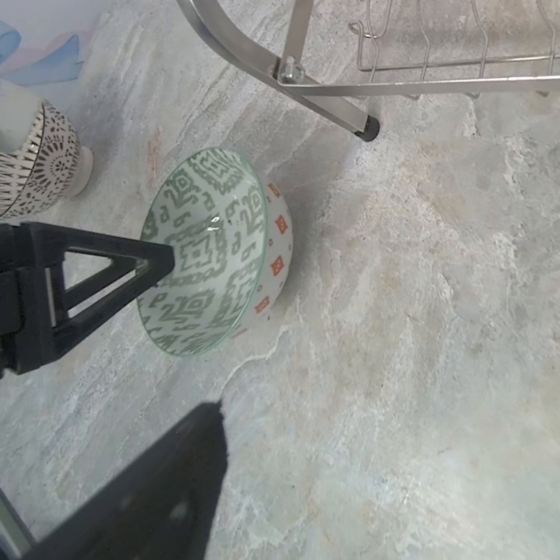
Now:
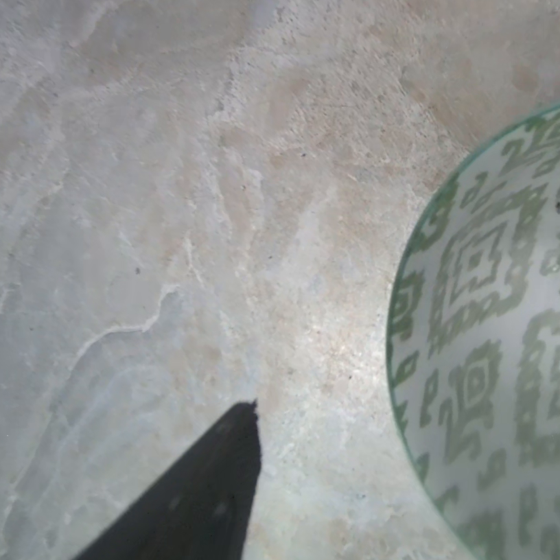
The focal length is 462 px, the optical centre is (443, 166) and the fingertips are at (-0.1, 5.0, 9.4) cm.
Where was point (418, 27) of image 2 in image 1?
[427, 160]
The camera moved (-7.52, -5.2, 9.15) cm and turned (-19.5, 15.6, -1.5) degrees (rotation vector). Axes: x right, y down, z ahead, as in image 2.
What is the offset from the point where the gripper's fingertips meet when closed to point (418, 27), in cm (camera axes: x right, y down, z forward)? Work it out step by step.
Same point in image 1: (427, 160)
Lens distortion: small
With the camera's turn undone = (427, 160) rotated by (19.5, -15.6, 1.5) degrees = (292, -12)
Disparity in x = 292 − 418 = -126 px
Pixels from centre = 292 − 443 = -151 px
Depth = (focal length × move right − pixels from centre × move ahead) / disparity = (462 × (-7.52) − (-151) × 9.15) / (-126) = (-3474.24 − (-1381.65)) / (-126) = -2092.59 / (-126) = 16.6 cm
Right of the camera ≈ -0.9 cm
Down from the camera ≈ -4.7 cm
From the fingertips = (right, down, depth) − fingertips = (-0.9, -4.7, 16.6) − (-0.1, 5.0, 9.4) = (-0.8, -9.7, 7.2) cm
Would the fingertips close on that exact spot? no
